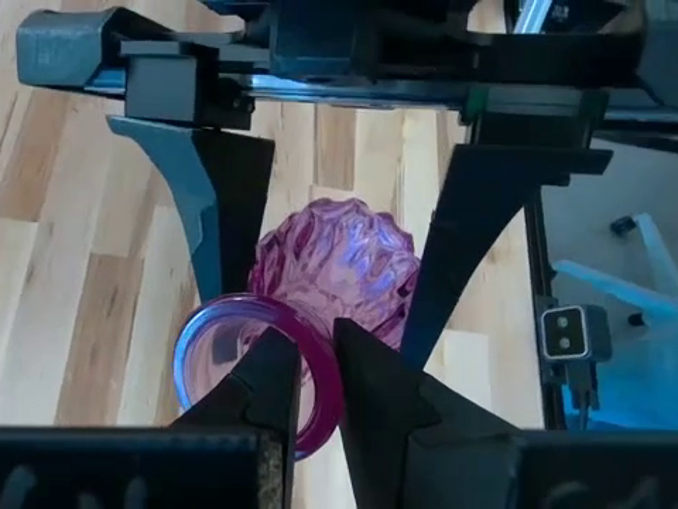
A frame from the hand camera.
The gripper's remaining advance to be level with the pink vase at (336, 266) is 0.036 metres.
